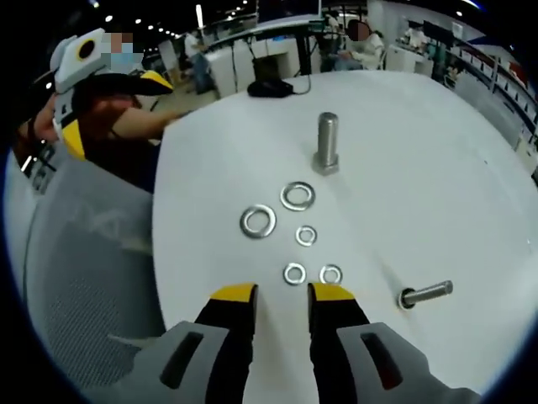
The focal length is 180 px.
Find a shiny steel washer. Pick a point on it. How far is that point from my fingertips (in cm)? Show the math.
Where the fingertips would meet: at (281, 286), depth ≈ 12.5 cm
Shiny steel washer: at (262, 233), depth ≈ 16.5 cm
Forward = object depth − fingertip depth = 16.5 − 12.5 = 4.0 cm
Right of the fingertips ≈ -1.6 cm
Down from the fingertips ≈ -3.5 cm
Straight-line distance = √(forward² + right² + down²) = √(4.0² + (-1.6)² + (-3.5)²) = 5.6 cm
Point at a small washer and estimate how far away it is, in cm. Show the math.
Pixel: (292, 265)
Opposite edges: (283, 273), (305, 273)
Size in pixels = 305 − 283 = 22 px
Real size ≈ 1.8 cm
Distance from the camera = focal length × real size / size in pixels = 180 × 1.8 / 22 = 14.7 cm
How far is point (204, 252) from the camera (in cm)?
16.4
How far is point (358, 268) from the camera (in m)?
0.13
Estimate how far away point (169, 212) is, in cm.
20.1
